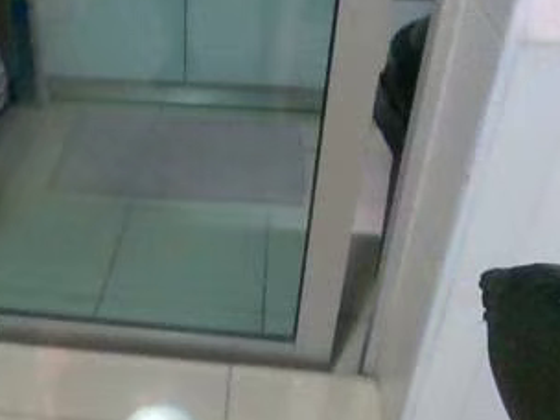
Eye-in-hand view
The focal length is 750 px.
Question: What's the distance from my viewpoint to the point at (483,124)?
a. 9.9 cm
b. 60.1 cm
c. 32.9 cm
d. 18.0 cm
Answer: b

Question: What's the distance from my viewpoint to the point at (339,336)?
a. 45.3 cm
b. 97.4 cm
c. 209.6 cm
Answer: b

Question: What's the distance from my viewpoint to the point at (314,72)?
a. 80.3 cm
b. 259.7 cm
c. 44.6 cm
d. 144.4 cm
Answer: a

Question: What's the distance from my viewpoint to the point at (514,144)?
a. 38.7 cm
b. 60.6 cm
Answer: b

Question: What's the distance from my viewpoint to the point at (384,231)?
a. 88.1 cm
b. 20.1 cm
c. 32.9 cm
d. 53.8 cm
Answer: a

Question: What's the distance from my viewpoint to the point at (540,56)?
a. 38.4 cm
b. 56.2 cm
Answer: b

